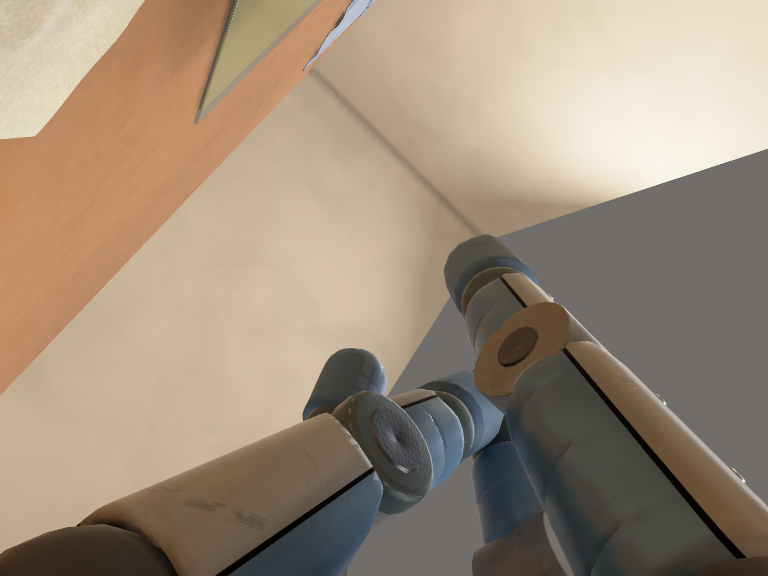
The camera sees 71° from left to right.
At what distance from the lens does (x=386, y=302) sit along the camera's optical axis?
2716 mm

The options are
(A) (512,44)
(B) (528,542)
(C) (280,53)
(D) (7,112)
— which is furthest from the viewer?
(A) (512,44)

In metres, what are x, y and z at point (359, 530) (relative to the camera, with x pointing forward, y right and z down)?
(0.077, -0.003, 0.035)

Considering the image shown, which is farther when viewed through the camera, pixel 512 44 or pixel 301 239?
pixel 301 239

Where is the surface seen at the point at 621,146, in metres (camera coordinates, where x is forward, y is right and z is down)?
(2.023, 0.895, -0.533)

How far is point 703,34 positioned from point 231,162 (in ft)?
6.11

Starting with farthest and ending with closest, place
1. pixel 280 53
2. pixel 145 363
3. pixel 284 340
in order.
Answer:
pixel 284 340, pixel 145 363, pixel 280 53

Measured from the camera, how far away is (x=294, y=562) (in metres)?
0.06

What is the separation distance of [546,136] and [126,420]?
204.0 cm

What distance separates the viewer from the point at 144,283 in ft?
7.32

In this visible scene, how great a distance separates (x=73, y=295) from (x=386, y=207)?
2.15 metres

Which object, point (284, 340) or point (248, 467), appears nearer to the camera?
point (248, 467)

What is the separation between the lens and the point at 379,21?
219.5 cm

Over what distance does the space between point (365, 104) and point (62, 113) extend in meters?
2.54

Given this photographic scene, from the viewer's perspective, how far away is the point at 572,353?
82 millimetres

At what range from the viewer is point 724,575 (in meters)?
0.05

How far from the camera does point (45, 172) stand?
311mm

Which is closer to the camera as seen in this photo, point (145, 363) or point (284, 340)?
point (145, 363)

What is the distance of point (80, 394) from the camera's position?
2081 millimetres

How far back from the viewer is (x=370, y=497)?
80 mm

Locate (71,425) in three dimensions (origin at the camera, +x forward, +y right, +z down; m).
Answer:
(2.056, -1.196, 0.526)

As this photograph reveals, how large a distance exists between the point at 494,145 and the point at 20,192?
7.483ft

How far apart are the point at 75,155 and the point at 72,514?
7.110 ft
